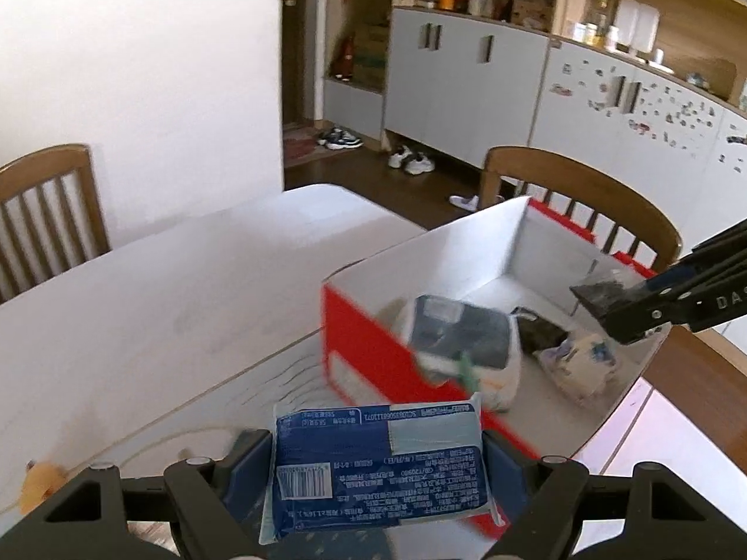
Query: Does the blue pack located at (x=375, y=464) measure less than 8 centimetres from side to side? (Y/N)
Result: Y.
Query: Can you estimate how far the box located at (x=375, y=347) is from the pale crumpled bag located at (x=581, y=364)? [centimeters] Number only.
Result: 19.0
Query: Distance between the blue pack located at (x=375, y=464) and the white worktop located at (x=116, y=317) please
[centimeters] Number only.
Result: 41.5
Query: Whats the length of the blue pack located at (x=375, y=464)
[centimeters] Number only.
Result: 6.4
